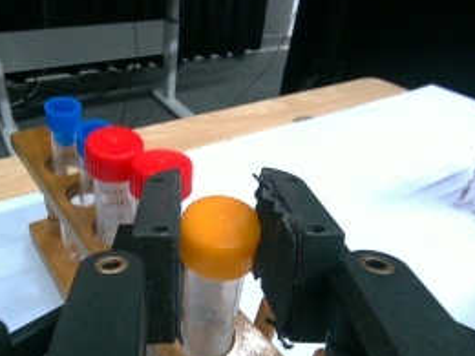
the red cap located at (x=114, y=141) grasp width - 0.017 meters.
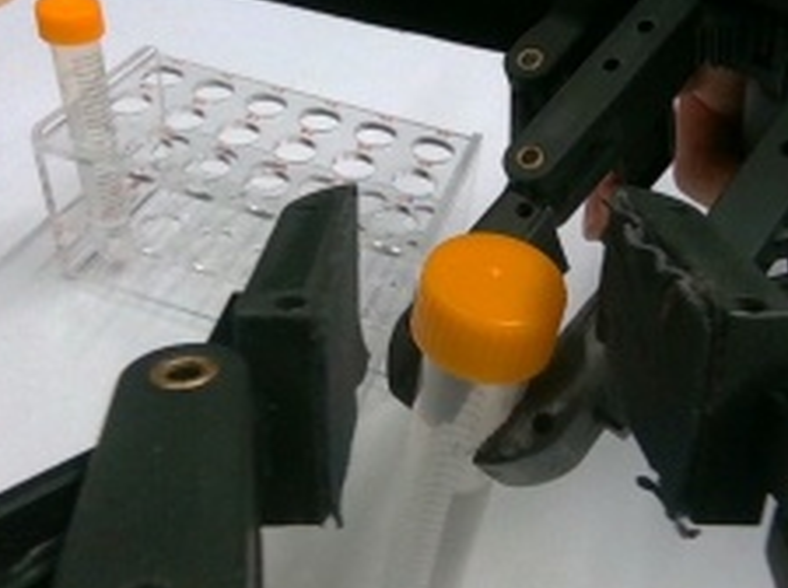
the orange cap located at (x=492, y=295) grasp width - 0.020 meters.
